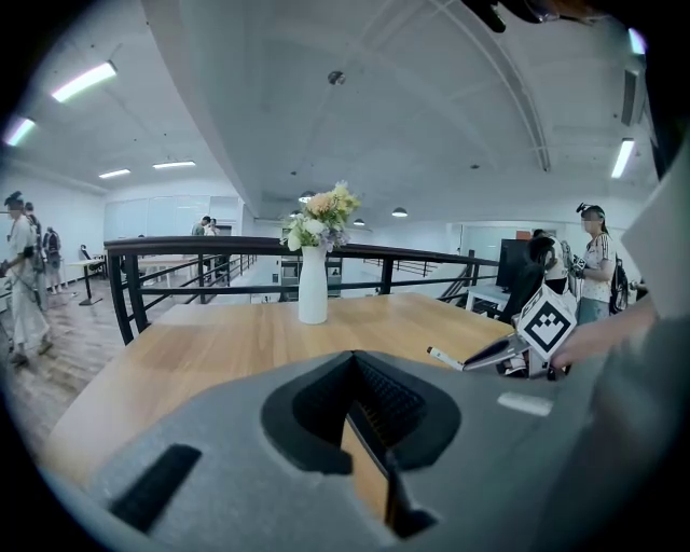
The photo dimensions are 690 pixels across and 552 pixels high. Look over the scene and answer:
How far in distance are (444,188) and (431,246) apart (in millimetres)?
2050

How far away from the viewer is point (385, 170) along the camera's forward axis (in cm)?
354.4

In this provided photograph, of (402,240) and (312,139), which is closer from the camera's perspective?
(312,139)

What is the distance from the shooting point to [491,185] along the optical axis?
2926mm

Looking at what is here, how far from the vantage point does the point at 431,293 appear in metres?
3.501

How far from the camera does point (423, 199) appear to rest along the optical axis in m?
4.545

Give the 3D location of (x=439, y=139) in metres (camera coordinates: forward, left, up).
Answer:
(2.210, -1.617, 2.407)

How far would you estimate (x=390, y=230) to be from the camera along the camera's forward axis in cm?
624.9

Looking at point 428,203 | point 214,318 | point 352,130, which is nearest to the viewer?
point 214,318

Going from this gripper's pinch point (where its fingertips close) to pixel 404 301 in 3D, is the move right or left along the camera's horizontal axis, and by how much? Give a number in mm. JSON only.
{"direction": "right", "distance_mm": 269}

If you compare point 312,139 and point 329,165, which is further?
point 329,165

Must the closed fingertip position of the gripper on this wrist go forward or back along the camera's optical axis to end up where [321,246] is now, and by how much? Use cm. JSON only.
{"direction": "forward", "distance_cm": 33.5}

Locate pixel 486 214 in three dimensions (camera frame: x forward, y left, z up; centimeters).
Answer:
(381.4, -406.1, 175.9)

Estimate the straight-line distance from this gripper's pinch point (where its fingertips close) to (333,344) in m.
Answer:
0.314

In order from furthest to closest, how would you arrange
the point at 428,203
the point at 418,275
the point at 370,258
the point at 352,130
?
the point at 418,275
the point at 428,203
the point at 352,130
the point at 370,258

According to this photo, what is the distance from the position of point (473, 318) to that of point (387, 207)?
5.489 meters

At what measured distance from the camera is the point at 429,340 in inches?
16.81

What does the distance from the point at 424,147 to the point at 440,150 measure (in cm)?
33.4

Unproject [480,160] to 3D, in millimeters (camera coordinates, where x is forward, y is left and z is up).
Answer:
(2347, -2640, 2289)

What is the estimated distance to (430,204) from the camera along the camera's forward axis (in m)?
4.582

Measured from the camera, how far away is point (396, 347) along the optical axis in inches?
15.37

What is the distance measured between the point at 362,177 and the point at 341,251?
156.11 inches

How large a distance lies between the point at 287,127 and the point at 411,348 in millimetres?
3426

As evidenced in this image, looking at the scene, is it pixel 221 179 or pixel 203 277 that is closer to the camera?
pixel 203 277

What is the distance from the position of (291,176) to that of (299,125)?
176.6 cm

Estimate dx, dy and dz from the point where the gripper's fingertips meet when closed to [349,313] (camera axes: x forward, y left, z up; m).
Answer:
(0.486, 0.005, -0.095)

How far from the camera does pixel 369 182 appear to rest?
4.166 meters
